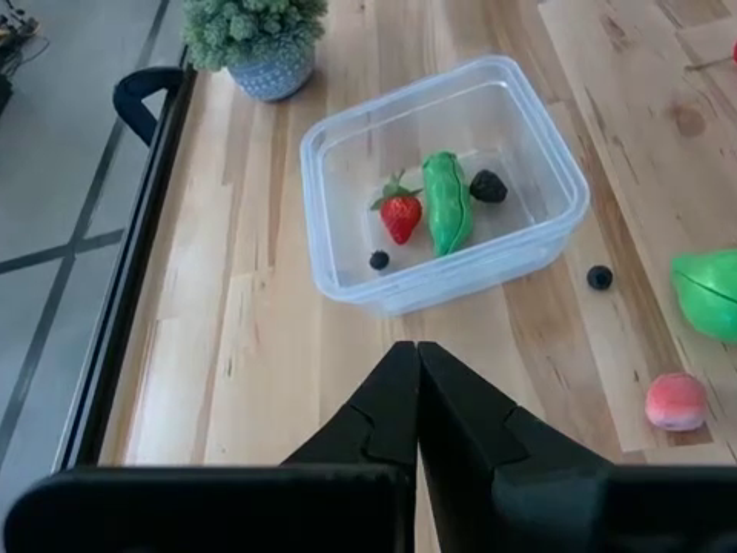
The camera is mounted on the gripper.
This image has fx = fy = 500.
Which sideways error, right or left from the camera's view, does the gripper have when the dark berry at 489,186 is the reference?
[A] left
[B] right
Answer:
A
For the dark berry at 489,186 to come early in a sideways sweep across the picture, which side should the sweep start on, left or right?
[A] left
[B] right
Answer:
B
